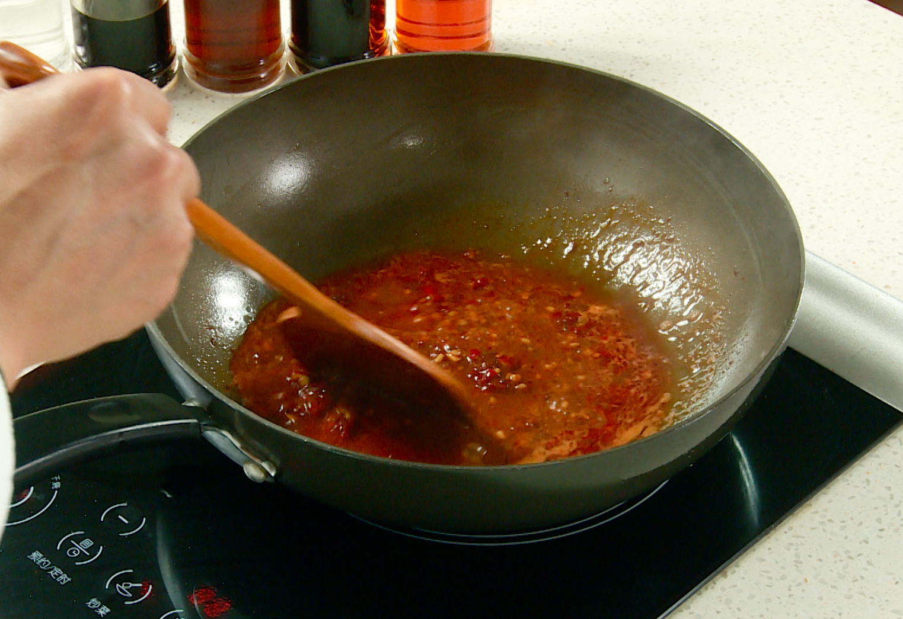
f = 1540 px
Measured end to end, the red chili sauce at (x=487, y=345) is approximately 22.9 cm.
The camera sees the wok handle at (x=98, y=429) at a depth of 65.7 cm.
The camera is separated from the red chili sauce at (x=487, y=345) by 82.7 cm.
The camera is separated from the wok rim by 62.6 cm.
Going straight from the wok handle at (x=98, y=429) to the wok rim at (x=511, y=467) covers 17.9 cm.
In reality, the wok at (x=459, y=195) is 27.0 cm wide.
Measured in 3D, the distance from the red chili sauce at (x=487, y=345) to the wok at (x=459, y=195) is 12.8 cm.
